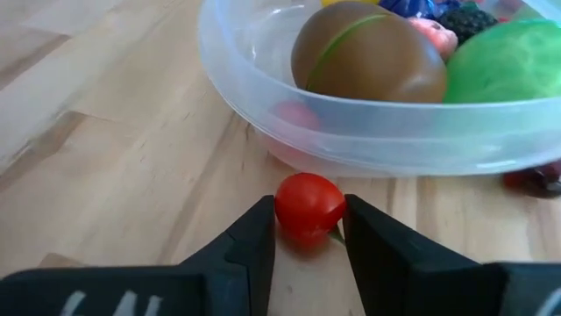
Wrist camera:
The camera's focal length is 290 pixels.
Would the small red tomato @ (307, 206) be more than 140 millimeters from the camera in this shot? (Y/N) -> N
Estimate depth: the spot at (136, 236). Measure in millimeters. Answer in a sentence. -> It's roughly 107 millimeters from the lens.
depth of the spot at (351, 155)
Measure in millimeters. Tell me briefly. -> Roughly 99 millimeters from the viewpoint.
80 millimeters — is the spot at (180, 247) closer than that to the camera? (Y/N) -> N
Which of the spot at (344, 70) and the spot at (450, 254) is at the front, depth-wise? Answer in a sentence. -> It's the spot at (450, 254).
How far apart are the spot at (344, 70) and the small red tomato @ (307, 206) in real space, point to point (millimeters)? Tell me briefly. -> ~51 millimeters
At what distance from the camera does the spot at (67, 247) appear (millimeters)? Answer in a sentence. -> That's 103 millimeters.
